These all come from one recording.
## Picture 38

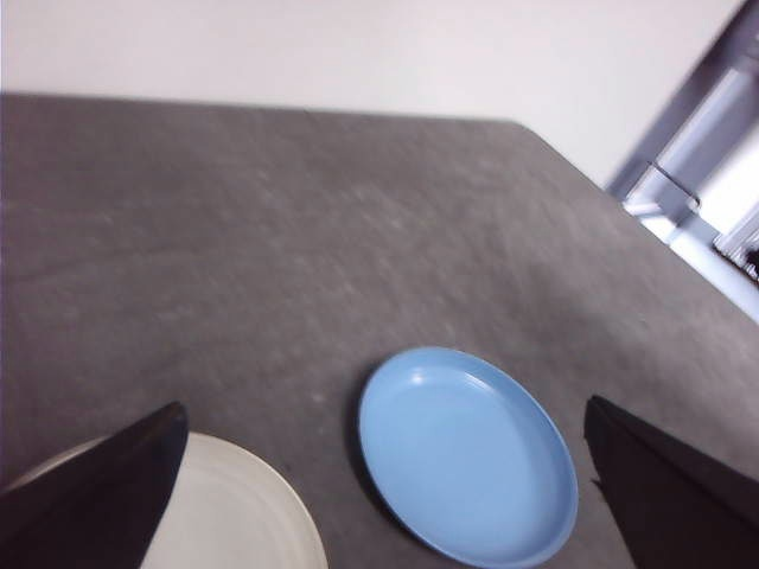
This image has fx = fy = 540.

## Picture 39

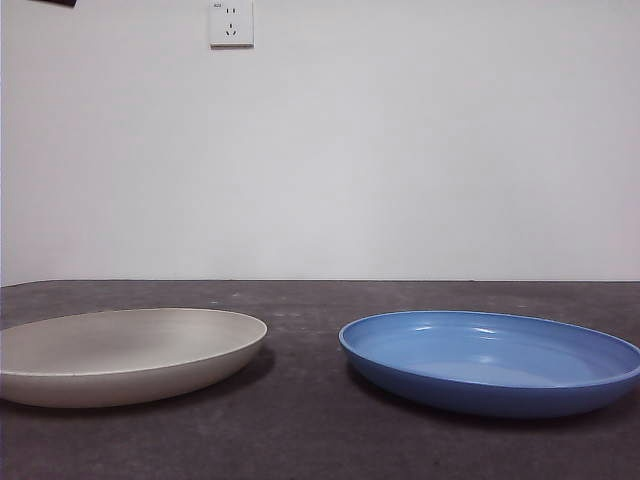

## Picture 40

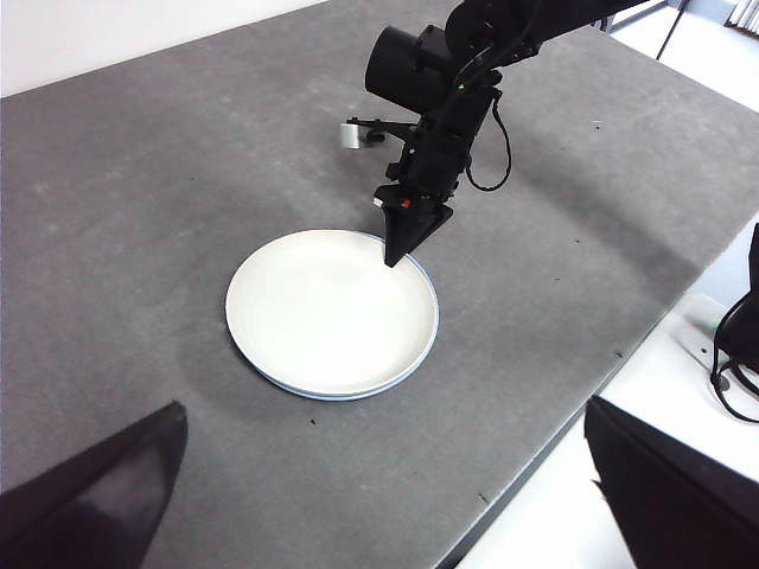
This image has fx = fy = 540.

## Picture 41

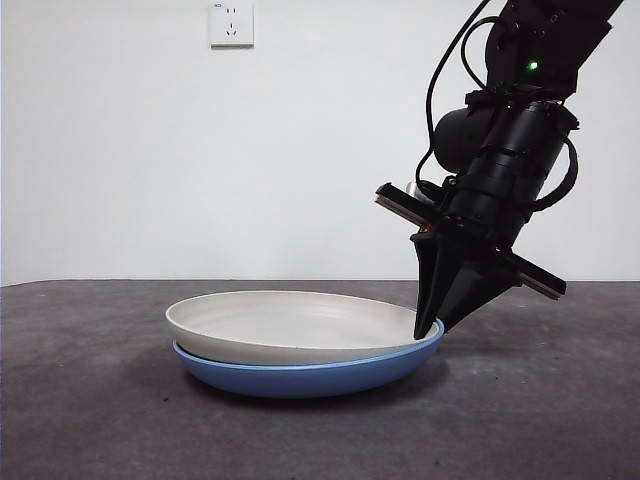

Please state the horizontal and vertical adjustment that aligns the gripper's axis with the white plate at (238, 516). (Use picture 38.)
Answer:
left: 10.2 cm, then down: 20.4 cm
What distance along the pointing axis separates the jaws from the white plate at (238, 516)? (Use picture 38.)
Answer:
about 18.3 cm
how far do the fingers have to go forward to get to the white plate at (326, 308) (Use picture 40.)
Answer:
about 40.3 cm
